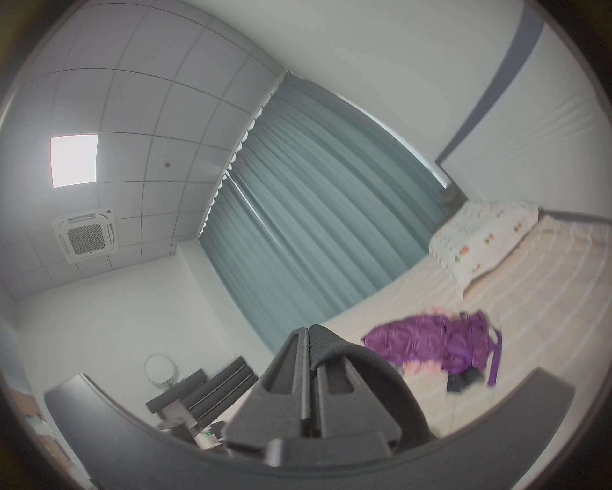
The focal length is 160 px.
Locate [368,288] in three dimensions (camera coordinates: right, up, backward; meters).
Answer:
(0.642, -0.433, -1.584)

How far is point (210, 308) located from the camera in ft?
8.13

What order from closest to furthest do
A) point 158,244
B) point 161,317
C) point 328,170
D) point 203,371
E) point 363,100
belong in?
point 363,100 < point 328,170 < point 203,371 < point 161,317 < point 158,244

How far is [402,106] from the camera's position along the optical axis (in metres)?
0.70

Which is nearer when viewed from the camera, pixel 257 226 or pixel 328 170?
pixel 328 170

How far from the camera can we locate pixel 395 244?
1392 mm

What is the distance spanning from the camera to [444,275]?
645mm

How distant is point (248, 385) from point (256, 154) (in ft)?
11.17

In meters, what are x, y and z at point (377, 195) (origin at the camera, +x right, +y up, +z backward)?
(0.657, 0.453, -1.394)

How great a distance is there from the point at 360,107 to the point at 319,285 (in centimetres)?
191.8

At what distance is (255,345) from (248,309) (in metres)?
0.64

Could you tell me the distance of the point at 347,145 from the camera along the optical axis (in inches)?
56.20

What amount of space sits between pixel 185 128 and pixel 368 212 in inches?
86.78

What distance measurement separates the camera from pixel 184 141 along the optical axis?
58.40 inches

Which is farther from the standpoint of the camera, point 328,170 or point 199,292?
point 199,292

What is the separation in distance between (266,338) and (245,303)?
28.24 inches

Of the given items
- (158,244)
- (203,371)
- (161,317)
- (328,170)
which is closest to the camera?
(328,170)

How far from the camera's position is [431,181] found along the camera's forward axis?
1.15 meters

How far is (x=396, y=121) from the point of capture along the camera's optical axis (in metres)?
0.95

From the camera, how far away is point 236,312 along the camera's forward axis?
270.8cm

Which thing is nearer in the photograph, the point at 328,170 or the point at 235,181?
the point at 328,170

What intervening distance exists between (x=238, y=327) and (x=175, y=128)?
9.873ft

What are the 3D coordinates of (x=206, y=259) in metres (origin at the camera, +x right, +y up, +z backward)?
(-1.964, -0.285, -2.956)
